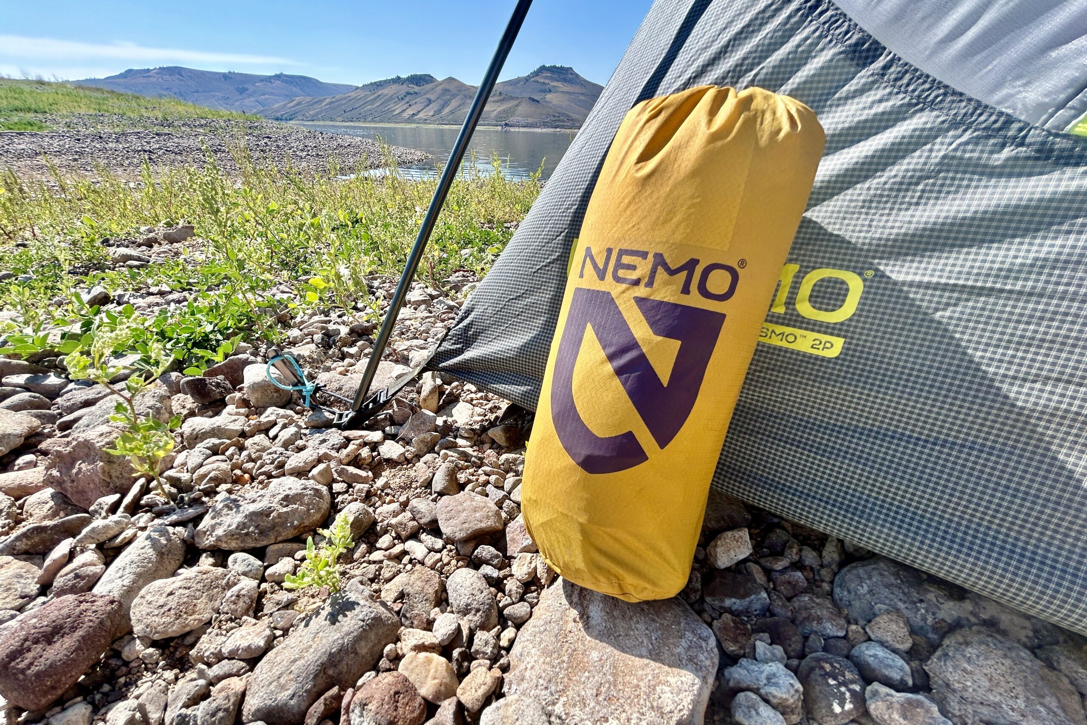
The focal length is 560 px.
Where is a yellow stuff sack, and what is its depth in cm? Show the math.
Location: (661, 329)
Edge pixels: (587, 586), (735, 90)
Size in pixels = sqrt((735 - 587)^2 + (586 - 90)^2) = 518 px
Real size: about 26.2 cm
Distance from the camera = focal length * real size / size in pixels = 560 * 26.2 / 518 = 28.3 cm
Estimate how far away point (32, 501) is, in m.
0.32
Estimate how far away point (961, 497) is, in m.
0.29
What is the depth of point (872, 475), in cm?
29.3
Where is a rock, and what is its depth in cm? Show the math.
Location: (898, 596)
Edge pixels: (835, 577), (969, 619)
Size in pixels = sqrt((969 - 835)^2 + (619 - 577)^2) = 140 px
Real size: about 7.3 cm
Distance from the camera = focal length * real size / size in pixels = 560 * 7.3 / 140 = 29.2 cm
